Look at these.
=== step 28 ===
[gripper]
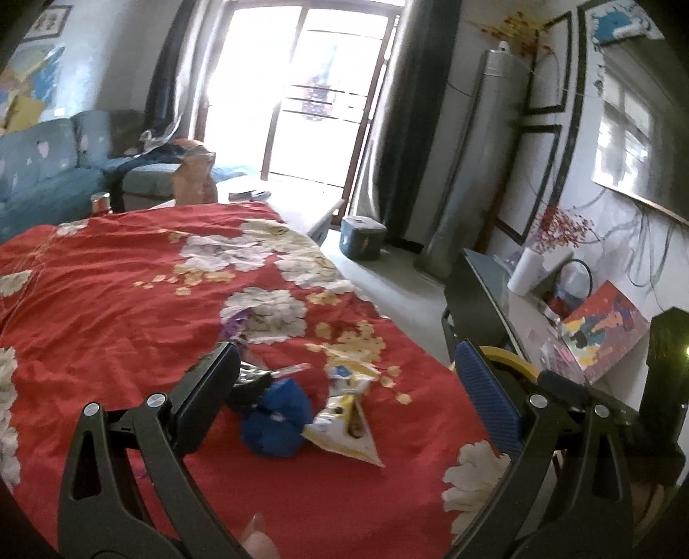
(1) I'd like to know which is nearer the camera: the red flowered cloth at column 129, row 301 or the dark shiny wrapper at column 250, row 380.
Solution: dark shiny wrapper
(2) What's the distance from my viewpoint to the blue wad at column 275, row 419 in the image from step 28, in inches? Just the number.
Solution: 7.4
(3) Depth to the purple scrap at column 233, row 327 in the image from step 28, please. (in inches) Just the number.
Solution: 10.3
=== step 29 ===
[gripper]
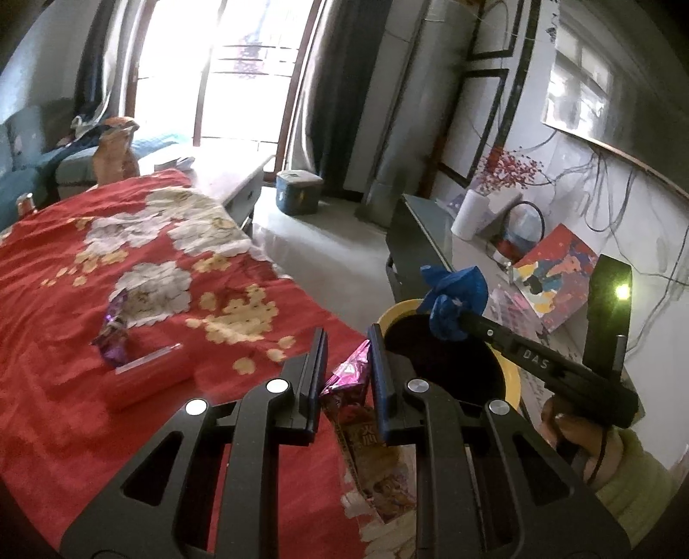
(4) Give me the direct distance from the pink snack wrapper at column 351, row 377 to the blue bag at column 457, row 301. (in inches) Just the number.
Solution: 6.6
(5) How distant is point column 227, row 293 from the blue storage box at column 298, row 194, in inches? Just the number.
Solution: 59.2
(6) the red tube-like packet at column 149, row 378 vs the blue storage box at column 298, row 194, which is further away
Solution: blue storage box
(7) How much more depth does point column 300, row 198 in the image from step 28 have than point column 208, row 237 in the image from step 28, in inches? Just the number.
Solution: 38.1
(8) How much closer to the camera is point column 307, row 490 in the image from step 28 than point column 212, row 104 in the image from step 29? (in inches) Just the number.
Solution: 63.3
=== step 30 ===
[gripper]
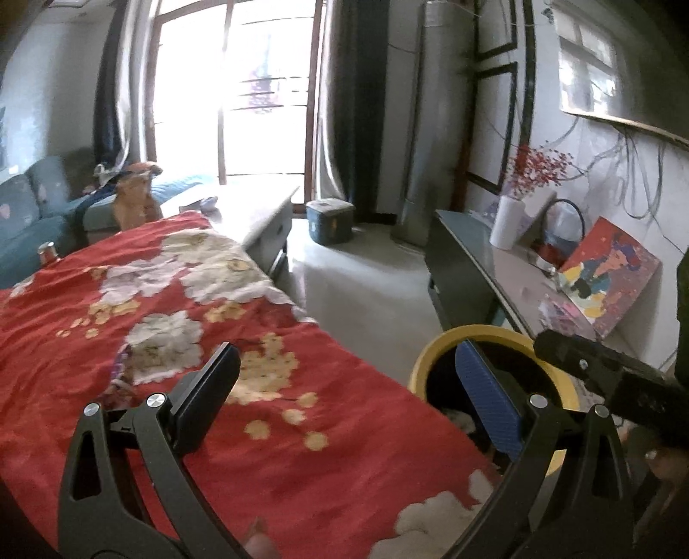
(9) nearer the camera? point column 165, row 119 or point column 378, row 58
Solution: point column 378, row 58
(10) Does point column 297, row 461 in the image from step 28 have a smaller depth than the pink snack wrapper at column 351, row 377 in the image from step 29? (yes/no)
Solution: No.
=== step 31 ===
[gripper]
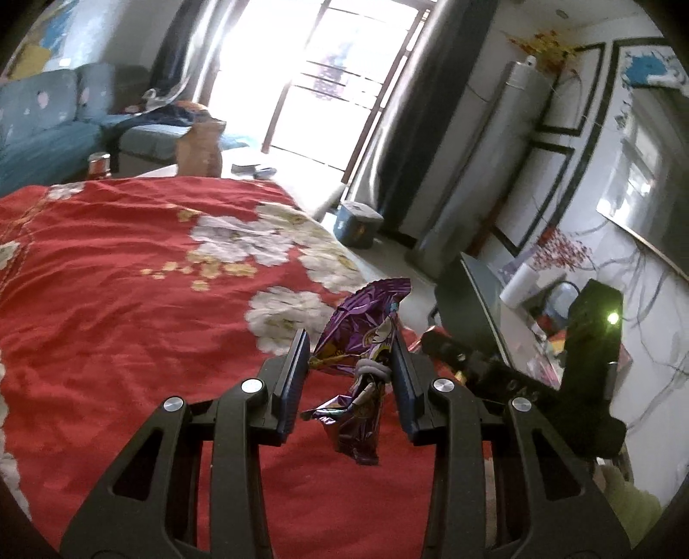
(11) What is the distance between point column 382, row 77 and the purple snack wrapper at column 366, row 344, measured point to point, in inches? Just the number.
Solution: 94.4
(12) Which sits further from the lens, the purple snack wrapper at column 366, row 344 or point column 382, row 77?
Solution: point column 382, row 77
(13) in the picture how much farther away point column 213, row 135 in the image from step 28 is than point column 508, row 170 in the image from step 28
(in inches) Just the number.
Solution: 24.3
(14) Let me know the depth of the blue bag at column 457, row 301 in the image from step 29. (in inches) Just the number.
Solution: 9.0
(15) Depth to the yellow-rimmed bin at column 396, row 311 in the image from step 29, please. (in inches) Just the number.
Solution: 16.9
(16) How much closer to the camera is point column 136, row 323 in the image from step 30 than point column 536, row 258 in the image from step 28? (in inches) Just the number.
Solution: 24.4
